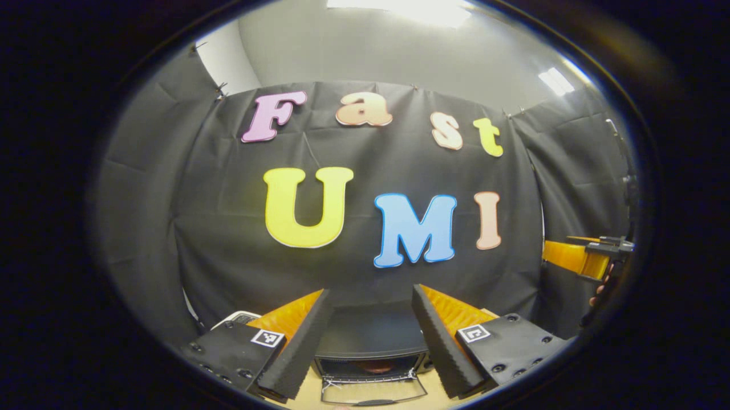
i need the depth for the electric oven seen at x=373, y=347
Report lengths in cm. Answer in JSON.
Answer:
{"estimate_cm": 33.7}
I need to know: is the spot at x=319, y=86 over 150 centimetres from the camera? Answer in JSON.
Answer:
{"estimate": false}
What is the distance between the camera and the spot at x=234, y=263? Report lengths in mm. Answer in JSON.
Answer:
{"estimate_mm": 562}
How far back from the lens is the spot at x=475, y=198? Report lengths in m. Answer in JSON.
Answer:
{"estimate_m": 0.756}
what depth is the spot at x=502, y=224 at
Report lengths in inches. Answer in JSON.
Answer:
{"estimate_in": 30.3}
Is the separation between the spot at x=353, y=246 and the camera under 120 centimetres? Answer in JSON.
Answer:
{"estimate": true}
